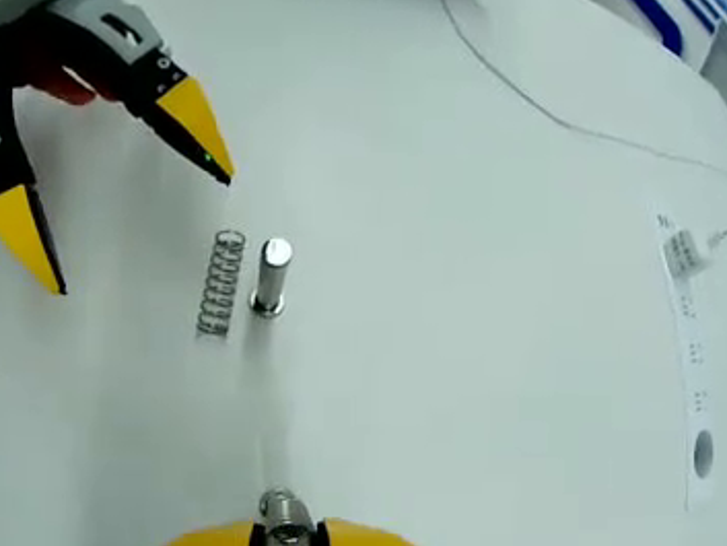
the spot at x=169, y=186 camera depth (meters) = 0.224
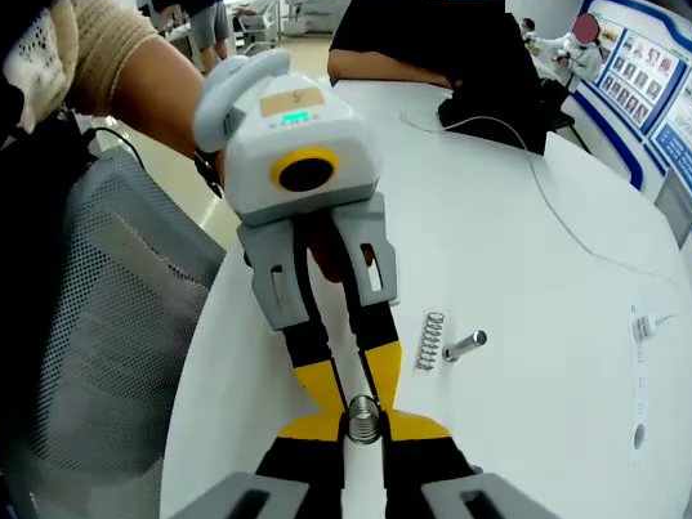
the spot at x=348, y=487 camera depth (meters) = 0.160
